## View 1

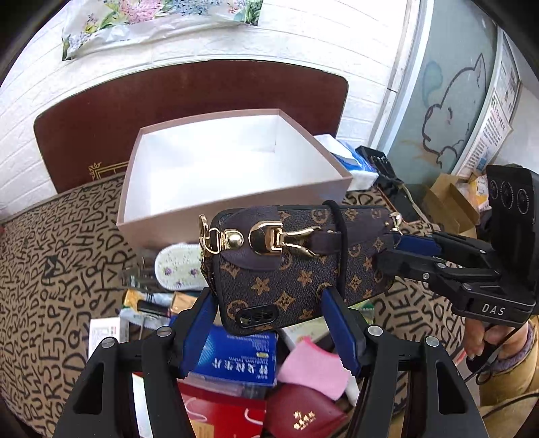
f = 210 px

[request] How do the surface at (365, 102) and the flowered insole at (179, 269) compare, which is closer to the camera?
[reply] the flowered insole at (179, 269)
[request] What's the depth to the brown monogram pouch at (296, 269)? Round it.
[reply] about 0.11m
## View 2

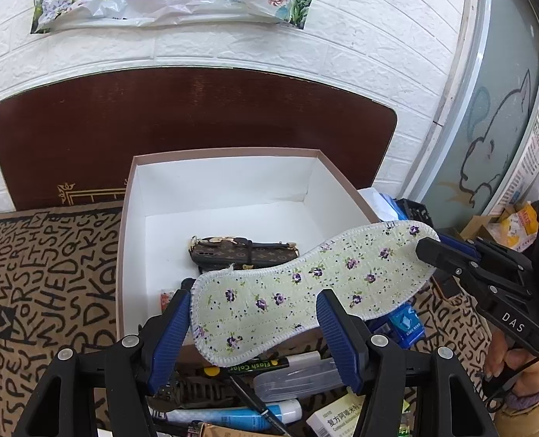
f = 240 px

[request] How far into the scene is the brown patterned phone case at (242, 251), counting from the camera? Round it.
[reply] about 0.32m
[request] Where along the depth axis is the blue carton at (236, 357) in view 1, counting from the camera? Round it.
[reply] about 0.17m
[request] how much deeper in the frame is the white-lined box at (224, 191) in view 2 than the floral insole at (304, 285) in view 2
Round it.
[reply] about 0.22m
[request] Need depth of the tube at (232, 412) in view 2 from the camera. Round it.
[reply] about 0.17m
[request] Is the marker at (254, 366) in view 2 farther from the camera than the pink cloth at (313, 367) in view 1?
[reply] yep
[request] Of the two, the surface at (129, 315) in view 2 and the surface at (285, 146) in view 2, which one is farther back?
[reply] the surface at (285, 146) in view 2
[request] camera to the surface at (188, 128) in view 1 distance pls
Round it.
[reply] about 0.36m
